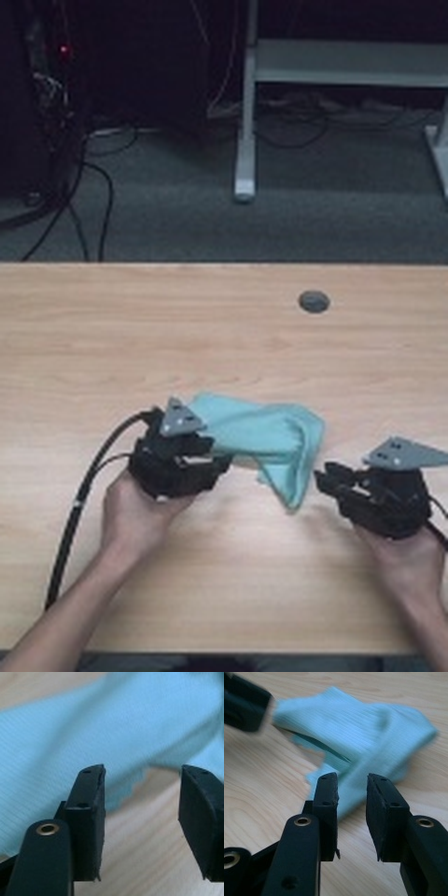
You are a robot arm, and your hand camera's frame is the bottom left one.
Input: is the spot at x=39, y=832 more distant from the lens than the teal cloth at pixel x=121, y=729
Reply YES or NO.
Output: NO.
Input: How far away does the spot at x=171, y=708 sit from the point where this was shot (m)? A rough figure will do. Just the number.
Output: 0.16
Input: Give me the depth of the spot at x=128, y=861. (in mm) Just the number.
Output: 142
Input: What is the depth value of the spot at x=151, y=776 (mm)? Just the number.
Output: 168
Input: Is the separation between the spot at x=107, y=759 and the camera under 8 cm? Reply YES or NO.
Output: NO.
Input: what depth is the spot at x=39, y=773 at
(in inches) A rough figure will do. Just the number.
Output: 6
